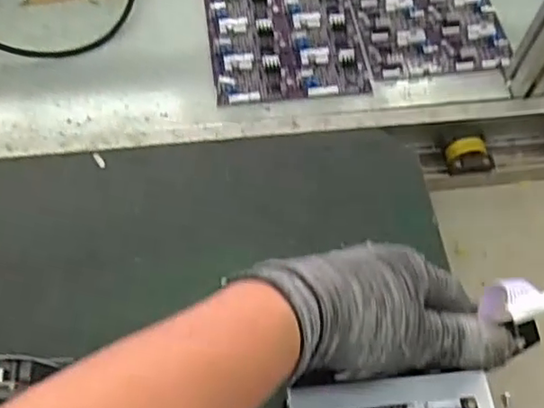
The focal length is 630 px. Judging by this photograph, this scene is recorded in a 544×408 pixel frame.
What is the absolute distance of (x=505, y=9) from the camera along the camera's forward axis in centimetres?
83.0

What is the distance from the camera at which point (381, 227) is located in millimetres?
624

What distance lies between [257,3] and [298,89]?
151 millimetres

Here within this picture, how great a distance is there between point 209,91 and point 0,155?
240 mm

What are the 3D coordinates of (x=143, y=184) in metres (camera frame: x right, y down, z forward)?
(-0.137, -0.021, 0.669)

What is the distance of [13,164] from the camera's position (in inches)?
26.67

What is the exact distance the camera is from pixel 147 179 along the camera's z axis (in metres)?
0.671

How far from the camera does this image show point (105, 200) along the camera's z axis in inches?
26.29

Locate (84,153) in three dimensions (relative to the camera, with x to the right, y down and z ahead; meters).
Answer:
(-0.204, -0.056, 0.688)

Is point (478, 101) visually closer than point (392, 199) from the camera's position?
No

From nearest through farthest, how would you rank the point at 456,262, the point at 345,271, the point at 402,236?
1. the point at 345,271
2. the point at 402,236
3. the point at 456,262

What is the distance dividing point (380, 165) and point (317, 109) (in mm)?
114

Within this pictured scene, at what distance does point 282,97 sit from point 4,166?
1.041 ft

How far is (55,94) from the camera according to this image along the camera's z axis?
738 mm

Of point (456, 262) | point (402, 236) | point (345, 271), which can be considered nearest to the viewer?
point (345, 271)

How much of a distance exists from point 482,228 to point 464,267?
69 mm

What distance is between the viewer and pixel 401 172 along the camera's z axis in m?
0.667

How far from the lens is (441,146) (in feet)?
2.511

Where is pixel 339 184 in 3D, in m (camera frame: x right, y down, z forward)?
(0.071, -0.020, 0.652)

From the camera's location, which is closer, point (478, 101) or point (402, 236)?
point (402, 236)

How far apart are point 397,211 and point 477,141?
0.178 metres

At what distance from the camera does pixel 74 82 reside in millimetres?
748

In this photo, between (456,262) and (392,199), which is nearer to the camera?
(392,199)
